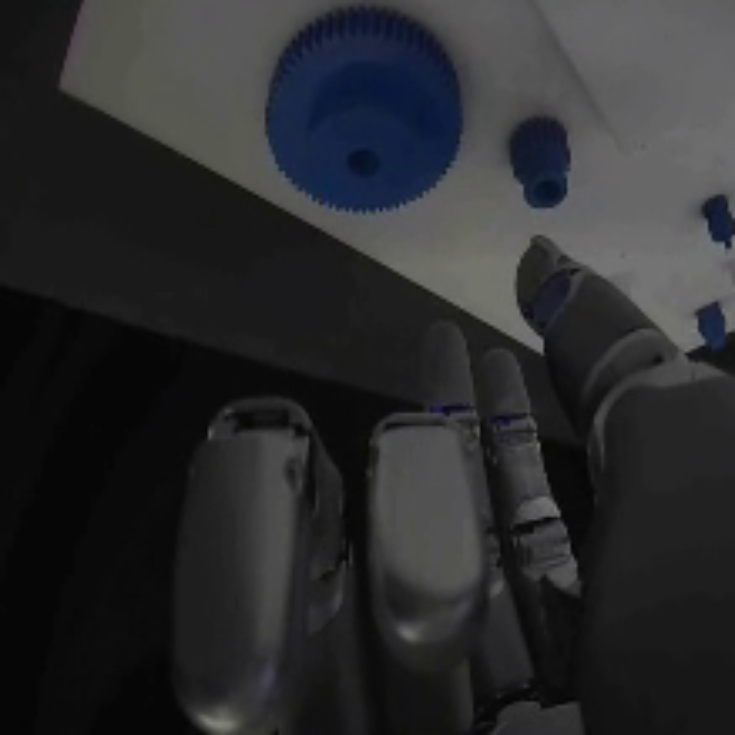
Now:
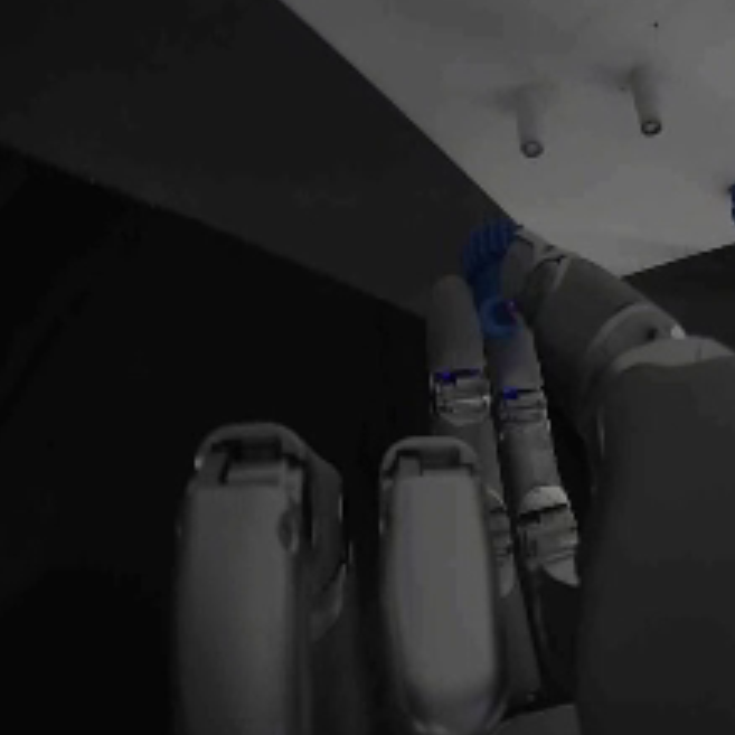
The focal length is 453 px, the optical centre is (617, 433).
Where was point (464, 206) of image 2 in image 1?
[519, 358]
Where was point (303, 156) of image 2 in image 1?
[420, 346]
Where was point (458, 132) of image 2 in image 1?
[513, 324]
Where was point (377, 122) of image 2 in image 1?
[465, 325]
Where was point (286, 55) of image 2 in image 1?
[414, 302]
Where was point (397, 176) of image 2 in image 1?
[477, 349]
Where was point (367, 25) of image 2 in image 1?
[461, 286]
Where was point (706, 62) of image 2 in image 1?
[655, 261]
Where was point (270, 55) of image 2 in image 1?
[405, 303]
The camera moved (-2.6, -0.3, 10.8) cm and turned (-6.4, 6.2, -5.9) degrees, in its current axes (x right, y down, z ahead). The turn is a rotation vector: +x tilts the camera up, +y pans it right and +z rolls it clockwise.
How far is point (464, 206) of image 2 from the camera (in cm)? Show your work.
In image 1: (519, 358)
Lens distortion: too large to triangulate
Depth by eye ≈ 18.8 cm
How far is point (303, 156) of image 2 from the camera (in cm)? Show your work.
In image 1: (420, 346)
Lens distortion: too large to triangulate
Depth by eye ≈ 13.0 cm
